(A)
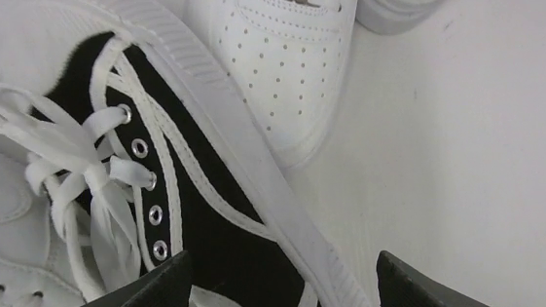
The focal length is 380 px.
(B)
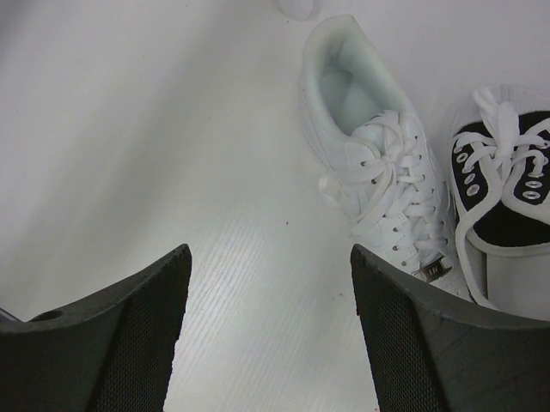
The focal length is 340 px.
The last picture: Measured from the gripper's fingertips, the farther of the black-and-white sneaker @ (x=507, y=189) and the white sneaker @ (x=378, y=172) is the black-and-white sneaker.
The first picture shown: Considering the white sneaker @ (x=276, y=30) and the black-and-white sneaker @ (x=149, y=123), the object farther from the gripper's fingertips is the white sneaker.
